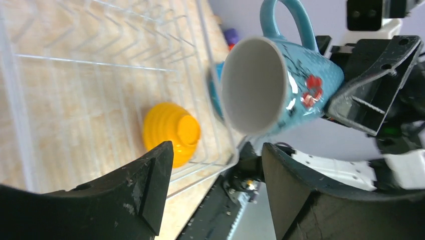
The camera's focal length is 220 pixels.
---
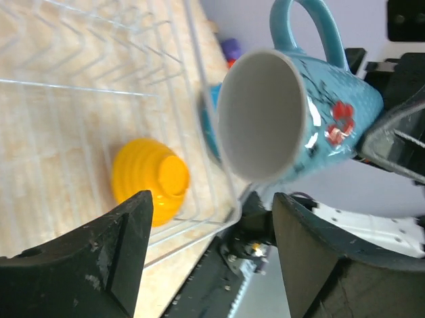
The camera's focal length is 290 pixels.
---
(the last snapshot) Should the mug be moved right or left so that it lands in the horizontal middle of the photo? left
